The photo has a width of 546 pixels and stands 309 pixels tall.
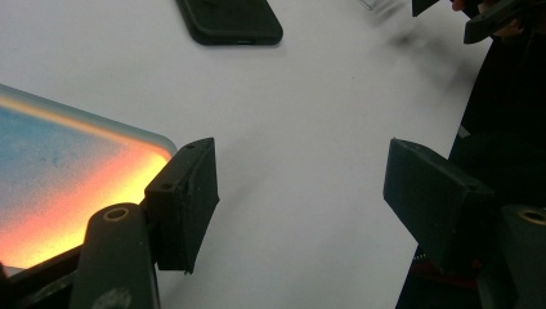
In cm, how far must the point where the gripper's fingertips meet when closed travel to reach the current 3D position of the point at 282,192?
6.3

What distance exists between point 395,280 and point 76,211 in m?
0.181

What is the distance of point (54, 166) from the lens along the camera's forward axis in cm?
12.8

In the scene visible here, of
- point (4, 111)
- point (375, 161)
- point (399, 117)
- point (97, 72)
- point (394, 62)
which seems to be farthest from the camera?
point (394, 62)

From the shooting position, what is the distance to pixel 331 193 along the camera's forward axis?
185 millimetres

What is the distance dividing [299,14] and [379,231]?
0.680ft

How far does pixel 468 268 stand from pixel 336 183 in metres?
0.118

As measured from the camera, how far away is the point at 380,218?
19.2 centimetres

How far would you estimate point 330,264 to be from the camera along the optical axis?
16.1cm

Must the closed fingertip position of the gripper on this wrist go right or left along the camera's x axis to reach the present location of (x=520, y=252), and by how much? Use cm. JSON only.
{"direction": "right", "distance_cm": 4.0}

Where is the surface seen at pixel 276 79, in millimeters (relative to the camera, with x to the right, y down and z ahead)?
(2, -58, 214)

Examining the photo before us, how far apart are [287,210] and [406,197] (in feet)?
0.277

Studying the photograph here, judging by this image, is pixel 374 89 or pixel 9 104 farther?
pixel 374 89

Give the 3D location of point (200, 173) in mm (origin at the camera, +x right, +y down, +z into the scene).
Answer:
(-22, 6, 86)

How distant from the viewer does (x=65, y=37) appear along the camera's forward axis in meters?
0.159

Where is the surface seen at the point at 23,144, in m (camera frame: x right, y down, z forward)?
(-0.114, -0.005, 0.127)

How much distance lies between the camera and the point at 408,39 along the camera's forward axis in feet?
1.112

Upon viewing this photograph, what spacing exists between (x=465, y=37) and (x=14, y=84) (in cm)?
32.7

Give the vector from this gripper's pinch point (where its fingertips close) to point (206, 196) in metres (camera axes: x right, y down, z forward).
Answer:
(-0.032, 0.012, -0.019)

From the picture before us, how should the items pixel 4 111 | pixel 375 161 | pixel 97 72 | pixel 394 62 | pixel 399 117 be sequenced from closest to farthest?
pixel 4 111 → pixel 97 72 → pixel 375 161 → pixel 399 117 → pixel 394 62

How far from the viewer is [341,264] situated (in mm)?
165

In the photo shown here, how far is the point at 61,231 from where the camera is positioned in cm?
11.8

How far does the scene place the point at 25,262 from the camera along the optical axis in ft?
0.358

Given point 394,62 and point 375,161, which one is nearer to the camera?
point 375,161

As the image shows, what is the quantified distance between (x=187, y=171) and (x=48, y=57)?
134 mm

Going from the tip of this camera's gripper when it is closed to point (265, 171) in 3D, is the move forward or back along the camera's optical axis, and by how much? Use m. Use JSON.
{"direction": "forward", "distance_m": 0.061}

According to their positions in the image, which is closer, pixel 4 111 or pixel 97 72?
pixel 4 111
